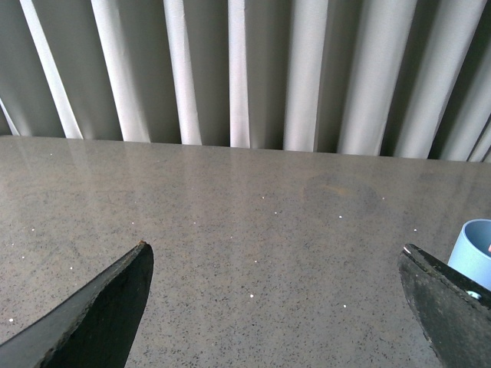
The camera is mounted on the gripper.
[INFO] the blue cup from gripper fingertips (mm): 309
